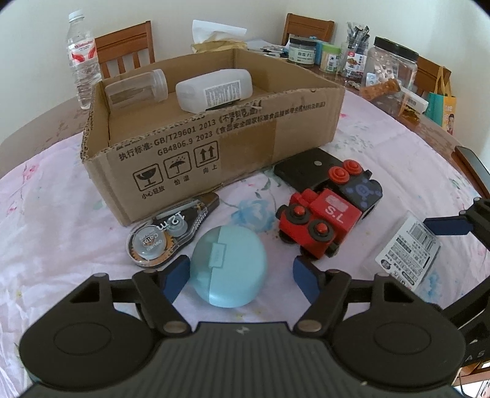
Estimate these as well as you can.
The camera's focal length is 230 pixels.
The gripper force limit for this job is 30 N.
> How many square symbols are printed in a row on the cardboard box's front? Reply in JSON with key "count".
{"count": 3}
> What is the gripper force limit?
The gripper force limit is 30 N.
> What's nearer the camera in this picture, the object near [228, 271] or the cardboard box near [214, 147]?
The object near [228, 271].
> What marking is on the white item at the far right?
It has a black barcode printed on it.
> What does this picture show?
A black gripper is holding a round light blue object above a cloth-covered table with a cardboard box, a red toy and other items on it.
